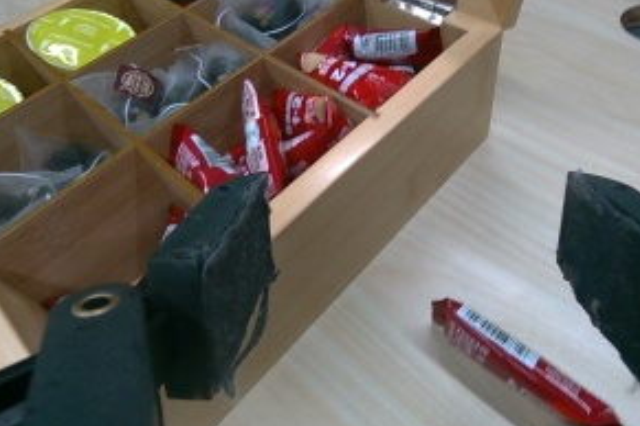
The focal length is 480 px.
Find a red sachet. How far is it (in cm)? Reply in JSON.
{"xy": [478, 339], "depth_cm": 18.4}
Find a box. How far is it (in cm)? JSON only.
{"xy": [80, 242], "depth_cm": 19.5}
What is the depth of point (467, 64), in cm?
21.2
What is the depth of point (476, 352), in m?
0.188
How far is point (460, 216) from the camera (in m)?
0.247
